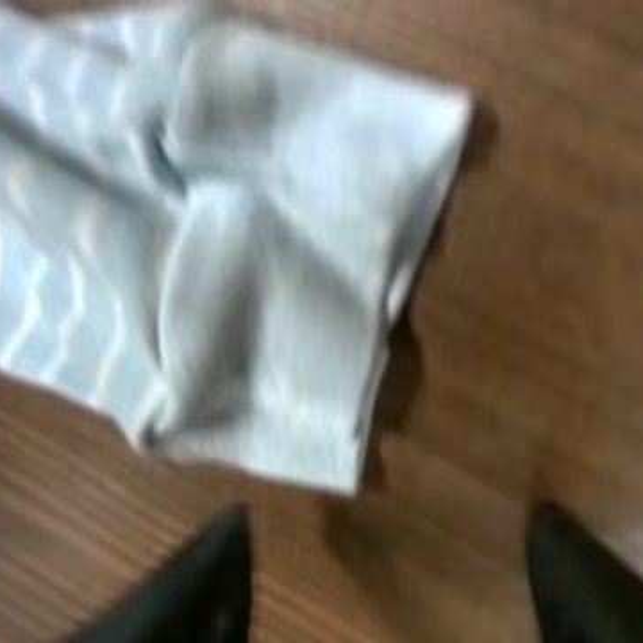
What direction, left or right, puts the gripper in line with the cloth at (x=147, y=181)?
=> left
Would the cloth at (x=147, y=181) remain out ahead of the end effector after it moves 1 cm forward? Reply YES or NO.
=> YES
